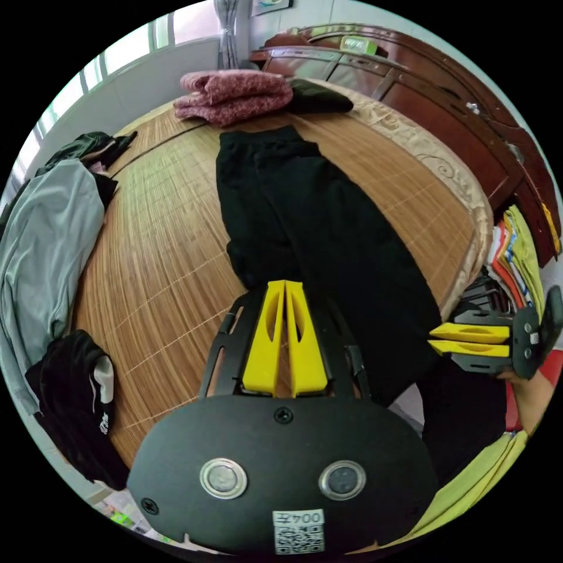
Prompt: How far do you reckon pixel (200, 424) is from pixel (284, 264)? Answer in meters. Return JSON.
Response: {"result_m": 0.169}

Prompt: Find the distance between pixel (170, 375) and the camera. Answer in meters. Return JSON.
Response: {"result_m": 0.161}

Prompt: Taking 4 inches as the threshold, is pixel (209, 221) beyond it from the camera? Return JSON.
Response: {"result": true}

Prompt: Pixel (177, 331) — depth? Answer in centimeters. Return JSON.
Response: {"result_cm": 17.9}

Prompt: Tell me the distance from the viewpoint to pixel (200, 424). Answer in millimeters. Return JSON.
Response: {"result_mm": 40}

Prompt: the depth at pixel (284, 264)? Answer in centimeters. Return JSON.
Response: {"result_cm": 19.0}

